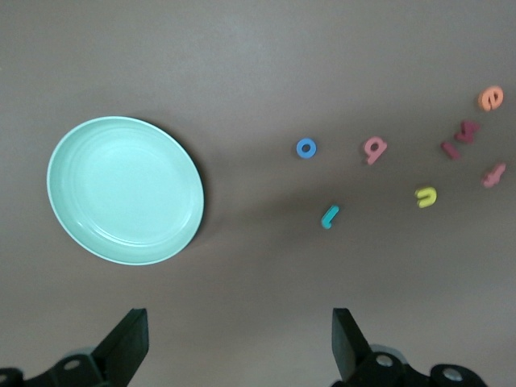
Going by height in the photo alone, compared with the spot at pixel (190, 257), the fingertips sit lower.
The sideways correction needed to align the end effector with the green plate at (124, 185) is 17.0 cm left.
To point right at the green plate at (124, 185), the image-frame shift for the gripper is up.
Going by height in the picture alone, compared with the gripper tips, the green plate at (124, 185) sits higher.
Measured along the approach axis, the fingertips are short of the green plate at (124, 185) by 25.3 cm.
